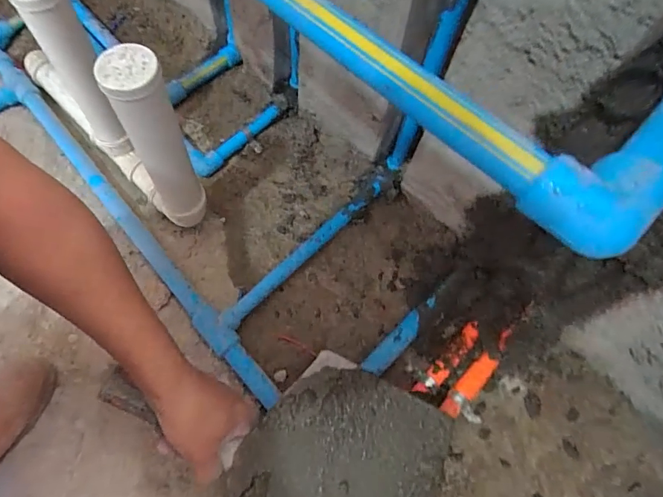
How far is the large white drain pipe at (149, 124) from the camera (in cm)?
44.1
